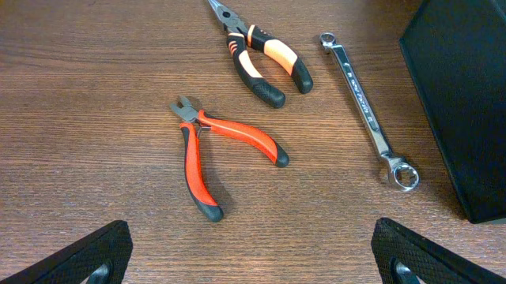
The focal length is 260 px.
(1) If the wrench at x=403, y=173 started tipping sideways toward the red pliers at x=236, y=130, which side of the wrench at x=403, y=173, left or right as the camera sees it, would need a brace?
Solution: Left
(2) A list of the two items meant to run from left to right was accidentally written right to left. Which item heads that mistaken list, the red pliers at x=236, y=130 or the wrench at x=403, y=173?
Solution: The wrench
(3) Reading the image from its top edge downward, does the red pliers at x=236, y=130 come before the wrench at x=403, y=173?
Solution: Yes
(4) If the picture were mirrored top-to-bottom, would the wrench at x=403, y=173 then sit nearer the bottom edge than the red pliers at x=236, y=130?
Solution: No
